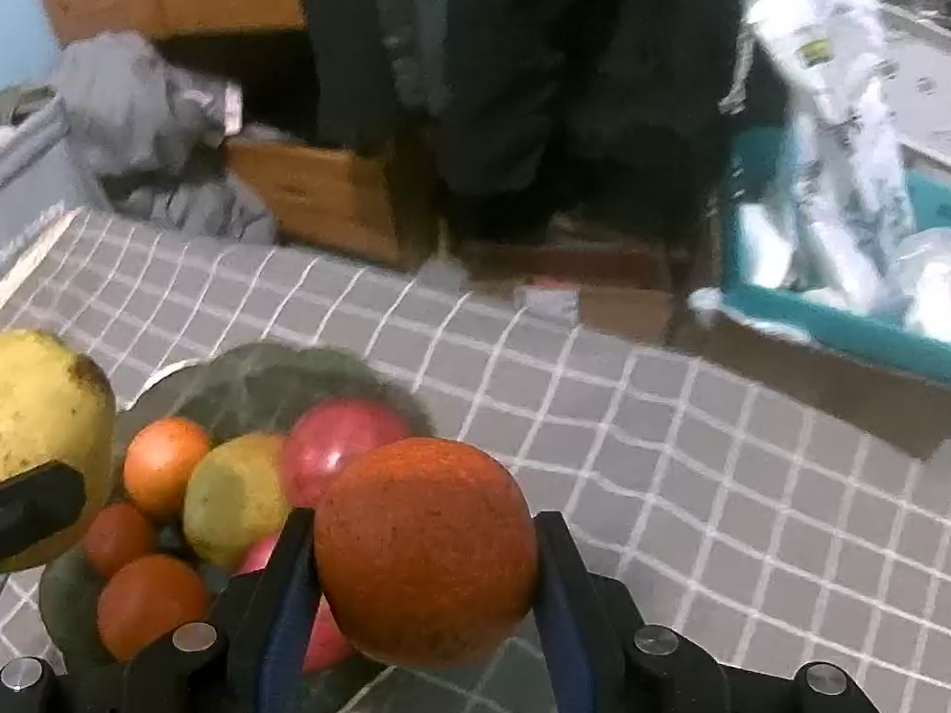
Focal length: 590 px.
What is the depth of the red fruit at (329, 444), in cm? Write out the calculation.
True span ≈ 6.0 cm
Edges: (282, 479), (384, 404)
Apparent span = √((384 − 282)² + (479 − 404)²) = 127 px
Distance = focal length × true span / apparent span = 590 × 6.0 / 127 = 27.9 cm
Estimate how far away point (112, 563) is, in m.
0.284
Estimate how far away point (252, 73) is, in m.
0.943
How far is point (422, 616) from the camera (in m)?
0.094
